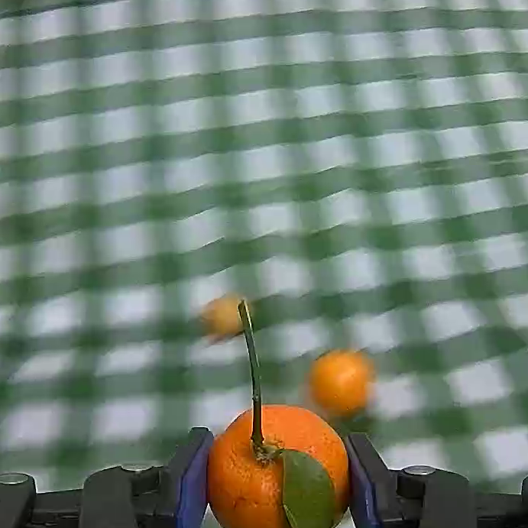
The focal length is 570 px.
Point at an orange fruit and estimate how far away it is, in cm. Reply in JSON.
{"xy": [343, 376], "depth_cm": 32.8}
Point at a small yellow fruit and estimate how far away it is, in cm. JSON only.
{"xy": [224, 324], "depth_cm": 39.0}
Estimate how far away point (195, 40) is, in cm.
49.1
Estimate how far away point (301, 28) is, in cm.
50.1
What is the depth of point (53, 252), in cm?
44.3
